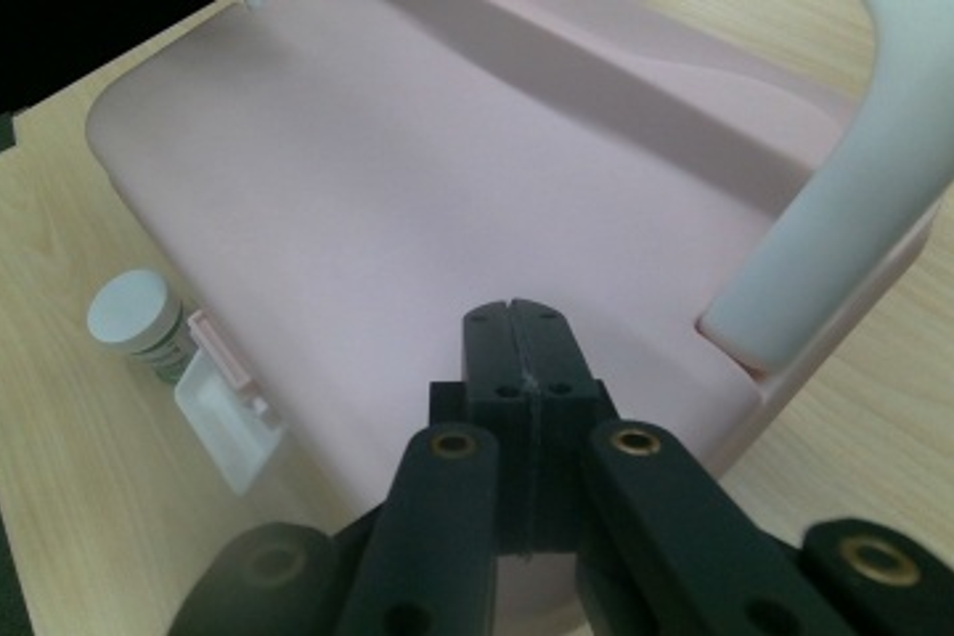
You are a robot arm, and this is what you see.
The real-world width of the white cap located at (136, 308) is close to 3.8 centimeters.
